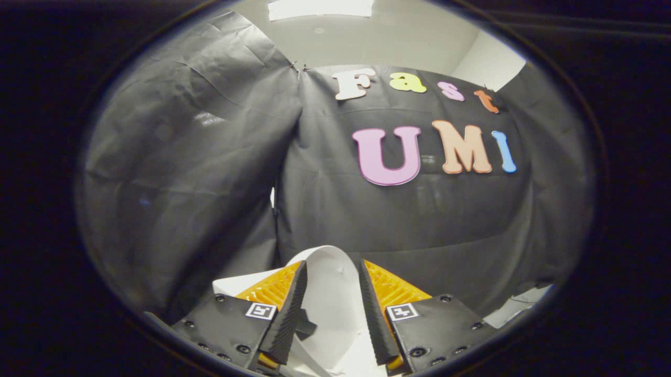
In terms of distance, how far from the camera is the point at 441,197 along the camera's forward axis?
63.6 cm

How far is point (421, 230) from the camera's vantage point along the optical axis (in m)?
0.630

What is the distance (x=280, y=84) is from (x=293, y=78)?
0.603ft

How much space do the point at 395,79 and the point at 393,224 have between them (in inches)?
37.94

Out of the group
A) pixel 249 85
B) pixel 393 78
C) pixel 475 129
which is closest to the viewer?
pixel 249 85

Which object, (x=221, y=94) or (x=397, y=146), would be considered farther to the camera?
(x=397, y=146)

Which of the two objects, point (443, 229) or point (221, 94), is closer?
point (221, 94)

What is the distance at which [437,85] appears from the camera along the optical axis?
73.7cm

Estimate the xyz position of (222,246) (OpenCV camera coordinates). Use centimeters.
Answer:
(-34.7, 17.6, 40.6)

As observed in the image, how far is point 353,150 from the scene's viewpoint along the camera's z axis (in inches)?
29.39

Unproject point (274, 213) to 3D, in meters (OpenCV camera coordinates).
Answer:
(-0.254, 0.081, 0.650)

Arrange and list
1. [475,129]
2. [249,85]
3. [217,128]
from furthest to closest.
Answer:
1. [475,129]
2. [249,85]
3. [217,128]

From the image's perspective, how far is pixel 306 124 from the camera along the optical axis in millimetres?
794

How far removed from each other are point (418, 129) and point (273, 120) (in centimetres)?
65.5

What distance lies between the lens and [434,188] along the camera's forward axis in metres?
0.646

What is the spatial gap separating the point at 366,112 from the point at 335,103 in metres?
0.196

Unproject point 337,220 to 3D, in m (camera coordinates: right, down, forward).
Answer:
(-0.003, 0.115, 0.679)

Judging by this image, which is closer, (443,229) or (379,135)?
(443,229)

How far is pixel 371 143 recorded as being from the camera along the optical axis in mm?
732

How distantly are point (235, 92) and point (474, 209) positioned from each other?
1168mm

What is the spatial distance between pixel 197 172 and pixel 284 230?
16.34 inches

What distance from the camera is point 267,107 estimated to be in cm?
60.8

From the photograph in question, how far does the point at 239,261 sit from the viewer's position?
0.434 meters
